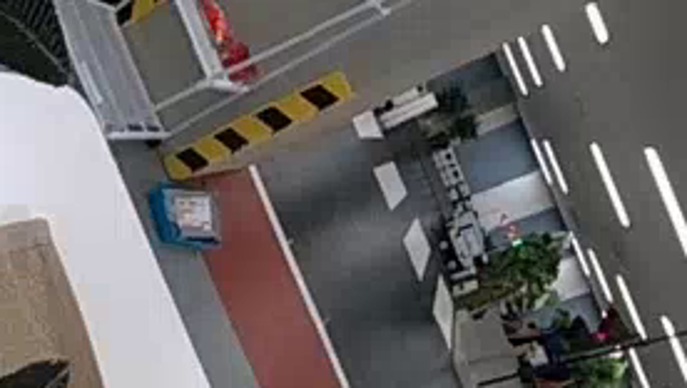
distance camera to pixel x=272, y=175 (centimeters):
329.4
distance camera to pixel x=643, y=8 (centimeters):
460.5
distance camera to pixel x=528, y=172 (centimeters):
1235.4
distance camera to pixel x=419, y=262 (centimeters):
703.7
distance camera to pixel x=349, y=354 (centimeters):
329.4
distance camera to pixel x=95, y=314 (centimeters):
36.7
